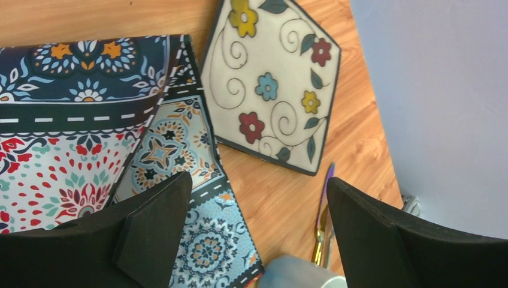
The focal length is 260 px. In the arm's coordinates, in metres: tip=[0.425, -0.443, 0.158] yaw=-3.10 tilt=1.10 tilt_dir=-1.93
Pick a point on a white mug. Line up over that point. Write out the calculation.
White mug: at (300, 273)
Spot straight below the gripper: (177, 173)
Offset right in the picture ~ 0.134 m
Offset up in the picture ~ -0.113 m
Picture right, in the arm's axes = (cos(yaw), sin(yaw)) = (cos(-3.10), sin(-3.10)) = (-0.999, -0.042)
Picture up, in the arm's axes = (-sin(yaw), cos(yaw)) = (0.042, -0.999)
Move = offset right * picture right + offset up * picture up = 0.134 * (-0.999, -0.042) + (-0.113) * (0.042, -0.999) = (-0.139, 0.107) m
Target = tip + move = (0.425, -0.443) + (-0.139, 0.107) = (0.286, -0.336) m
Length of the move = sqrt((-0.139)**2 + 0.107**2) = 0.175 m
Lined up to begin with (within 0.02 m)? 0.175 >= 0.02, so no
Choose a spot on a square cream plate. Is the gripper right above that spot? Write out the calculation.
Square cream plate: at (269, 84)
Spot straight below the gripper: (177, 173)
Offset right in the picture ~ 0.112 m
Offset up in the picture ~ 0.111 m
Picture right, in the arm's axes = (cos(yaw), sin(yaw)) = (cos(-3.10), sin(-3.10)) = (-0.999, -0.042)
Picture up, in the arm's axes = (-sin(yaw), cos(yaw)) = (0.042, -0.999)
Move = offset right * picture right + offset up * picture up = 0.112 * (-0.999, -0.042) + 0.111 * (0.042, -0.999) = (-0.107, -0.116) m
Target = tip + move = (0.425, -0.443) + (-0.107, -0.116) = (0.318, -0.559) m
Length of the move = sqrt((-0.107)**2 + (-0.116)**2) = 0.158 m
Lined up (within 0.02 m)? 0.158 >= 0.02, so no
